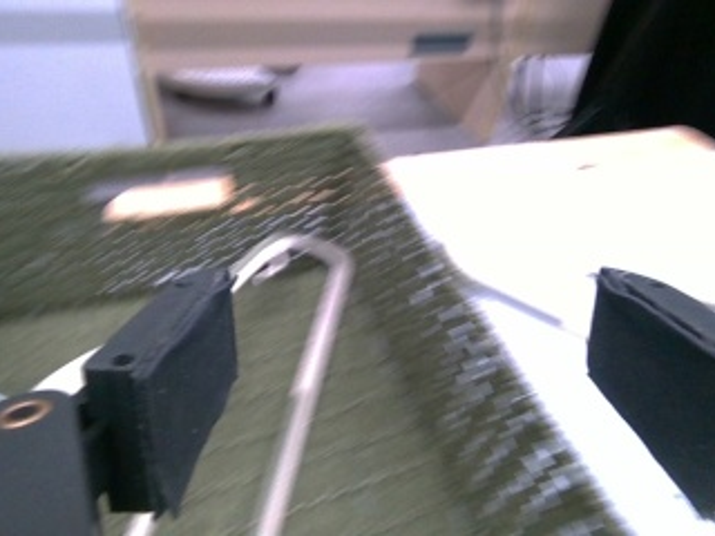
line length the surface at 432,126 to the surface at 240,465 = 180.2 cm
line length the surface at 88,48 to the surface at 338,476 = 127.0 cm
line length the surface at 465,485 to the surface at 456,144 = 170.8 cm
